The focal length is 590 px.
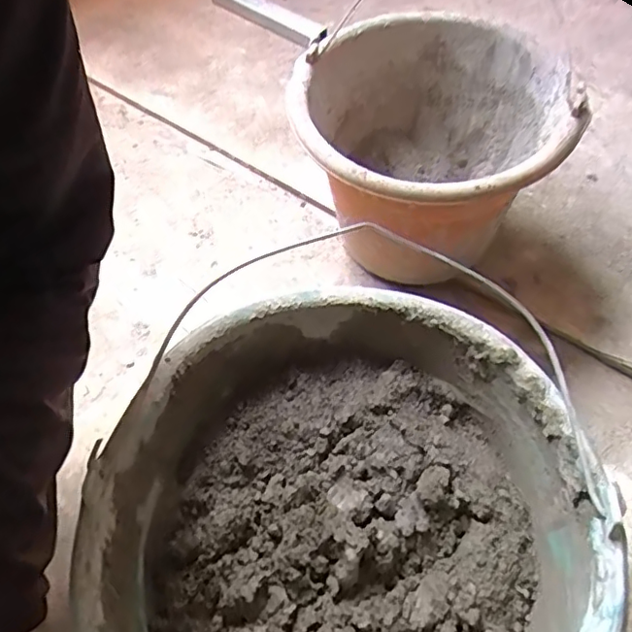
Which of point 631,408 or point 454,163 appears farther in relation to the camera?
point 454,163

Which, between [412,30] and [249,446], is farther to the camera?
[412,30]

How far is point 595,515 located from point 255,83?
0.702 meters

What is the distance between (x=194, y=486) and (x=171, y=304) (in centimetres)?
27.2

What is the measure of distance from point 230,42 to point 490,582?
0.812m

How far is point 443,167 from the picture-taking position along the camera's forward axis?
625 mm

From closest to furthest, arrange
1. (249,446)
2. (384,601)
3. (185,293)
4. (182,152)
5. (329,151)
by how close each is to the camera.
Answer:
(384,601) < (249,446) < (329,151) < (185,293) < (182,152)

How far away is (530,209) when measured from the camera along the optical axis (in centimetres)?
66.4

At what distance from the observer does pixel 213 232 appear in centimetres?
65.4

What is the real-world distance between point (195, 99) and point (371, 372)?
54.6 cm

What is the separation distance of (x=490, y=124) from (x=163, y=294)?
1.226ft

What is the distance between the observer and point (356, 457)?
359 mm

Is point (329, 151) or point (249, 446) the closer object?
point (249, 446)

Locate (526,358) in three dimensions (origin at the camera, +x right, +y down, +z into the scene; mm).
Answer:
(123, 25, 343)

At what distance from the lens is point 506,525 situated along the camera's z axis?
1.092ft

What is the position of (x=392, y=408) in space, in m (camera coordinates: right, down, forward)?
(0.049, 0.058, 0.372)

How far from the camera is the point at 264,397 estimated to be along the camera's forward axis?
38.3cm

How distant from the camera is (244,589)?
0.304m

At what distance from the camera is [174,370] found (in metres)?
0.345

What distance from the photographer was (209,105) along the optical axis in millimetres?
775

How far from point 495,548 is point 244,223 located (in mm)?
446

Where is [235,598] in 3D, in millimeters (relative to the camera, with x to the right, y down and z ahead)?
(-42, 147, 307)

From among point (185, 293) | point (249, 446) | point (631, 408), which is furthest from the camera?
point (185, 293)
